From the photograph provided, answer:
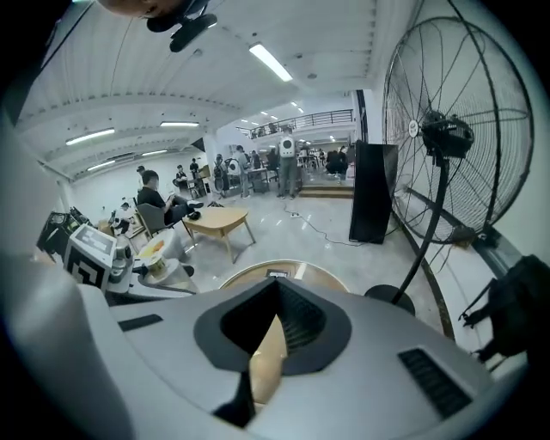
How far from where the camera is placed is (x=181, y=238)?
6.637 feet

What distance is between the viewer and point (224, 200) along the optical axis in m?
4.104

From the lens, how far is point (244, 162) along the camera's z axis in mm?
3682

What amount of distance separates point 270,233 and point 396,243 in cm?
168.9

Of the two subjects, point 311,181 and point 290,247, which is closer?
point 290,247

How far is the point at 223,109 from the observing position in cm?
310.9

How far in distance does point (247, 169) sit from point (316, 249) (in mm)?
3361

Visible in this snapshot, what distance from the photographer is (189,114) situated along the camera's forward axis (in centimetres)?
293.0

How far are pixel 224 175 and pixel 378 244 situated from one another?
470.5 centimetres

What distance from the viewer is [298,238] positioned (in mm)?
1681

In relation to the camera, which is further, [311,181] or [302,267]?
[311,181]

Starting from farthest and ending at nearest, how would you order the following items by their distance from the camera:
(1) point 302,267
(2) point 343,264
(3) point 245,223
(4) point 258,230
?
1. (4) point 258,230
2. (3) point 245,223
3. (2) point 343,264
4. (1) point 302,267

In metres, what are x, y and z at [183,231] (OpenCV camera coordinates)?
(-1.921, 0.362, 2.280)

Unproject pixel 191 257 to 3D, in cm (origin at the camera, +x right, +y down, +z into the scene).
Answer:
(-118.0, 59.2, 152.0)

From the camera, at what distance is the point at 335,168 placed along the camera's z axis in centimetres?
421.1

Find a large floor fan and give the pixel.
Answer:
[455, 130]

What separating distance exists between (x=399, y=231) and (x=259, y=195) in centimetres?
356.3

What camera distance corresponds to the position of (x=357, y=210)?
1264 millimetres
